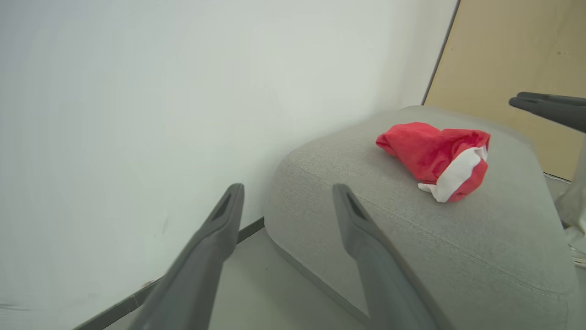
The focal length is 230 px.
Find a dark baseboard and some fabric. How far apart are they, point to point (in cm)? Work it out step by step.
Dark baseboard: pixel (112, 314), depth ≈ 44.0 cm
Fabric: pixel (442, 155), depth ≈ 36.3 cm
Difference in the image plane ≈ 70.0 cm
Depth difference = 44.0 - 36.3 = 7.7 cm
Total distance = √(difference in the image plane² + depth difference²) = √(70.0² + 7.7²) = 70.4 cm
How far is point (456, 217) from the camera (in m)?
0.342
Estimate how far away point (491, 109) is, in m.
1.347
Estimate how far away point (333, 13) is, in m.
0.580
